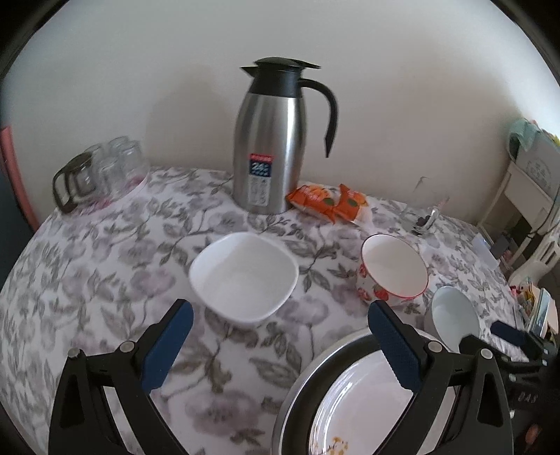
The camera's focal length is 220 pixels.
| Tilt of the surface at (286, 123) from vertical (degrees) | 13 |
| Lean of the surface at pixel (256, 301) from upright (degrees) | 86 |
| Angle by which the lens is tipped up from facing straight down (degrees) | 48 |
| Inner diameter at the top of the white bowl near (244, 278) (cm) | 11 |
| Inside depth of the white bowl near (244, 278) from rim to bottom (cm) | 6 |
